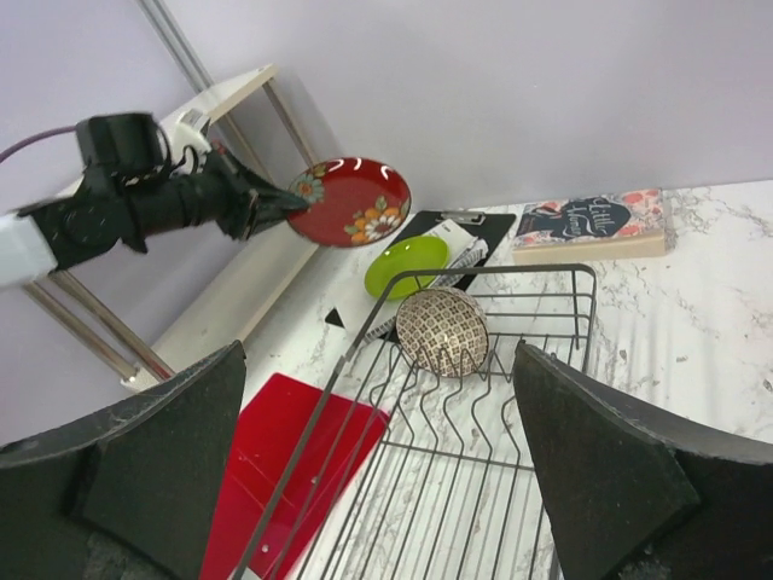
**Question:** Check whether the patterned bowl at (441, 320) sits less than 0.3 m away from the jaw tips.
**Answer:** no

